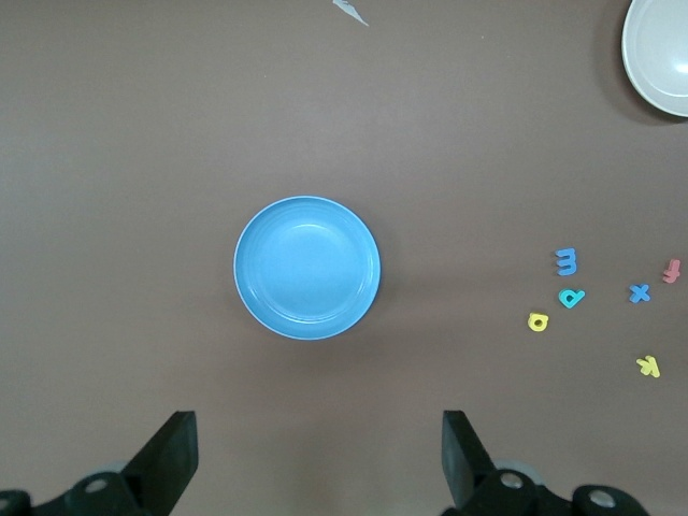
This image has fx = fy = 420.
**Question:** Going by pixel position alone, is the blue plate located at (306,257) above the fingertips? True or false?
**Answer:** True

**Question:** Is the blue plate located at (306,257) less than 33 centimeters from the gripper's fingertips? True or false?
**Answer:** False

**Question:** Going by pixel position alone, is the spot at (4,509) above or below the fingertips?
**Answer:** Below

